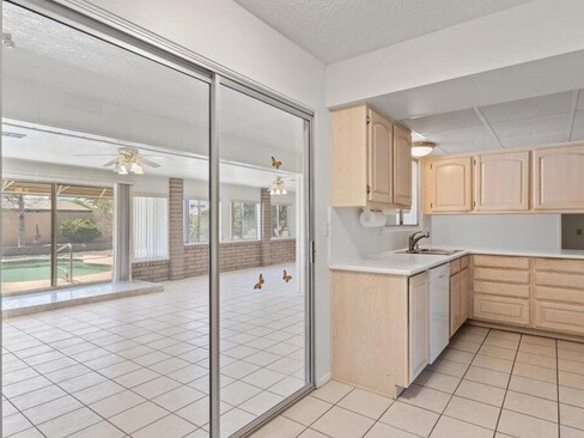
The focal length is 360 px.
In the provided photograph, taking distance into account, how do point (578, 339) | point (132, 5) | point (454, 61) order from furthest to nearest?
point (578, 339)
point (454, 61)
point (132, 5)

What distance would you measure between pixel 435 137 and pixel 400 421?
3.10 metres

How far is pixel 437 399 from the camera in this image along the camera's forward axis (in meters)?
2.46

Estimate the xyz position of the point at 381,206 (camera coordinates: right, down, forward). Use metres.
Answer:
(0.76, -0.11, 2.97)

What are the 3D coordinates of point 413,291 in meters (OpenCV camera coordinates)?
(0.86, 0.51, 2.49)

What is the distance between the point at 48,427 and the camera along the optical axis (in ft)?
4.73

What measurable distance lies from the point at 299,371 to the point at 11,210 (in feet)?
6.89

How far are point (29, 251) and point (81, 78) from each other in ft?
2.39

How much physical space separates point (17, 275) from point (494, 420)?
260 centimetres

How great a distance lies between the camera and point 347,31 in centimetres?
230

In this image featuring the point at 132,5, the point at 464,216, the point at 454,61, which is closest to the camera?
the point at 132,5

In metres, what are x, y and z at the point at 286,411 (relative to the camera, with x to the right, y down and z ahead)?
(-0.03, 1.26, 2.36)

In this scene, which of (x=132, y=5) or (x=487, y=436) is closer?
(x=132, y=5)

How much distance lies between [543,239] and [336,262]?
11.7 feet

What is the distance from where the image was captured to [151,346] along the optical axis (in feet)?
5.99

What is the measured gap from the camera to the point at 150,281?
1875mm

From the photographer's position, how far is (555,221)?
4.61 m

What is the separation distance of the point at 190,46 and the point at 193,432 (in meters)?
1.99

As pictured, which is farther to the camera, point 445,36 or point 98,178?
point 445,36

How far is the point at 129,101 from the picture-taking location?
1.69 m

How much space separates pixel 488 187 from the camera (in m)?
4.32

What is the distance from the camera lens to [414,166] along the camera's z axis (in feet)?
15.5
